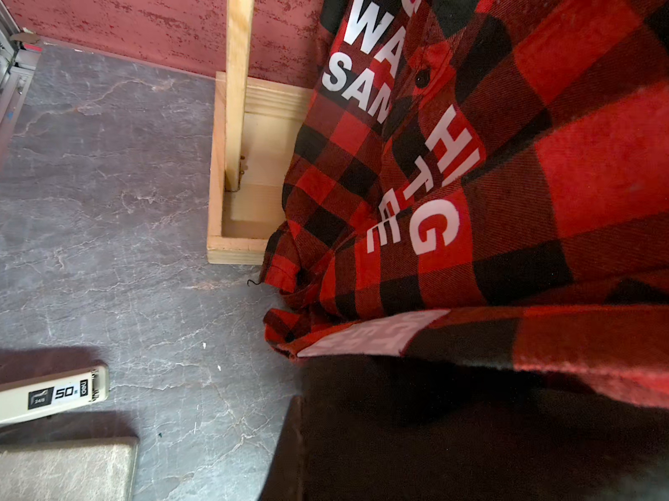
The stapler at x=35, y=396 sits 21 centimeters from the camera.
The depth of the plaid shirt at x=559, y=174 is 11 centimeters.
Of the surface at x=191, y=413 and the surface at x=459, y=154, the camera is closer to the surface at x=459, y=154.
In the real scene, the surface at x=234, y=233 and the stapler at x=35, y=396 are separated by 23 centimeters, point to point.
Between the surface at x=234, y=233 and the surface at x=234, y=19, the greater distance from the camera belongs to the surface at x=234, y=233.
The range from the camera to the surface at x=586, y=21 is 13 centimeters.
Looking through the camera, the surface at x=173, y=482 is about 26 centimeters away.
